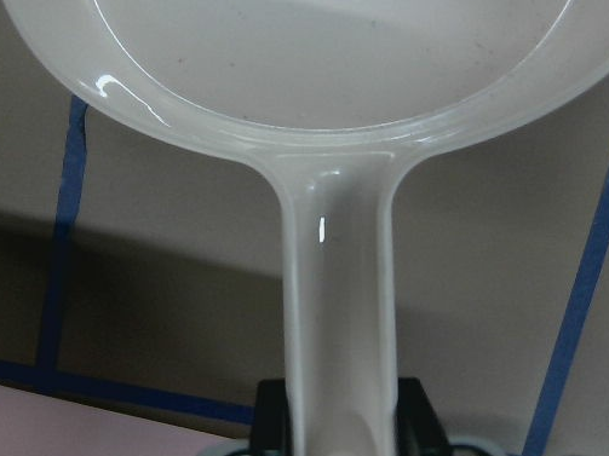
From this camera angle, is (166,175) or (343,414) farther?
(166,175)

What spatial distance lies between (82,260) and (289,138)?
0.14m

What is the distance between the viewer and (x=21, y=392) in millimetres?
267

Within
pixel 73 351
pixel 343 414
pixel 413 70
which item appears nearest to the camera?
pixel 343 414

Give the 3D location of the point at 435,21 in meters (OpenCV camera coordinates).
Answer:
(0.048, -0.076, 0.206)

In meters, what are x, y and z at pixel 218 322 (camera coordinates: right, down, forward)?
(-0.040, 0.044, 0.263)

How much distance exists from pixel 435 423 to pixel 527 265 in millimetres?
145

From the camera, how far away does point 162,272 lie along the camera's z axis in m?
0.26

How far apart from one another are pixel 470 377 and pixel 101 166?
196mm

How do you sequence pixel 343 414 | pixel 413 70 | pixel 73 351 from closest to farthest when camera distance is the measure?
pixel 343 414
pixel 413 70
pixel 73 351

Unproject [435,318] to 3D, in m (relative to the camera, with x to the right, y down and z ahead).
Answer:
(0.060, 0.042, 0.262)

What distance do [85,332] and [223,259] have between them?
0.246 feet

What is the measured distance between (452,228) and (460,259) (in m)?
0.01

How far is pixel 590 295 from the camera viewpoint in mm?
258

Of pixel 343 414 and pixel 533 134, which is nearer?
pixel 343 414

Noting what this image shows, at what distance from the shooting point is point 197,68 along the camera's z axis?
20.6 cm

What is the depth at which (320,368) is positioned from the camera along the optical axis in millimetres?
144

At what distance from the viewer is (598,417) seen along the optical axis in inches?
10.58

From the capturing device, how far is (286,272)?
14.8 cm

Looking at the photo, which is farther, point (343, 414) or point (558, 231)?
point (558, 231)

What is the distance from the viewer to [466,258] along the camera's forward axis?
0.26m

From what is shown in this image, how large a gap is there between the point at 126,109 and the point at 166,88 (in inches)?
1.53

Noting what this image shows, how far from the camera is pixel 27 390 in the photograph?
0.885ft
